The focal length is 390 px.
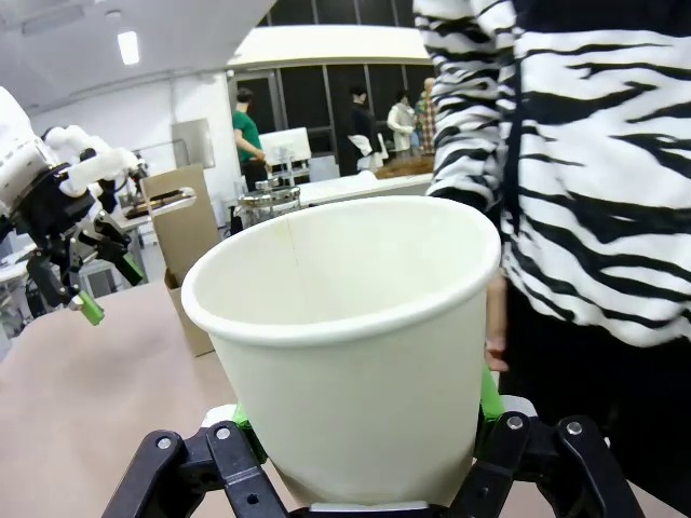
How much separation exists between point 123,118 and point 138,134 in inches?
14.75

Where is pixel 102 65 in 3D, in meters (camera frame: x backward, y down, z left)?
(-3.645, -2.456, 2.947)

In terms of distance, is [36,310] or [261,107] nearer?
[36,310]

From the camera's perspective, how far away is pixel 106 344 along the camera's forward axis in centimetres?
51.2

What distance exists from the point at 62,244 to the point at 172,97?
6.135m

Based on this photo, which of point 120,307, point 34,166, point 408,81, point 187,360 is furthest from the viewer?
point 408,81

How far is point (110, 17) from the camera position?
2.429 m

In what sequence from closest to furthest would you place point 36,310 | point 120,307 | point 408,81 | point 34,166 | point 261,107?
point 34,166
point 120,307
point 36,310
point 261,107
point 408,81

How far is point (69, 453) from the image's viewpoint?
0.287 meters

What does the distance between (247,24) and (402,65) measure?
13.035 ft

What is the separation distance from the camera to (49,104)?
4.356 metres

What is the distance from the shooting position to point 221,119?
5.755 metres

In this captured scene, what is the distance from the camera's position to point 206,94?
18.252 feet

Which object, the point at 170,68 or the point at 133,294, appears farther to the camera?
the point at 170,68

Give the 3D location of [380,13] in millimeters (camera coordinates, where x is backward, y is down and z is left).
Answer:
(-6119, -4658, -636)

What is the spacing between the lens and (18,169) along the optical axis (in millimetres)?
291

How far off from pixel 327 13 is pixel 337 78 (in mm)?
1207

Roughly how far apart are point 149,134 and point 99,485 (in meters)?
6.197

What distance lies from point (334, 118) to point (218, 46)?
2.599m

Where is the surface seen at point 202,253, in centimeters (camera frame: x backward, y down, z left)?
(-52.1, -2.1, 19.9)

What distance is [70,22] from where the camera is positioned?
7.111 feet

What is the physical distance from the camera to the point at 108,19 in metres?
2.451

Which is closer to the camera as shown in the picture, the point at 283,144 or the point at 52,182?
the point at 52,182
